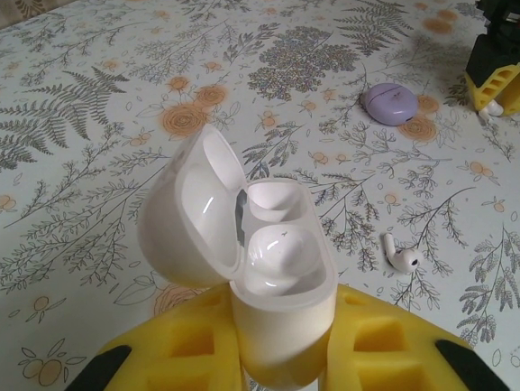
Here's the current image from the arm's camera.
Side to side, the width of the round purple disc is about 49 millimeters.
The earbud at pixel column 405, row 260 is at a depth of 233 millimeters.
The camera is separated from the charging case by 70 millimeters.
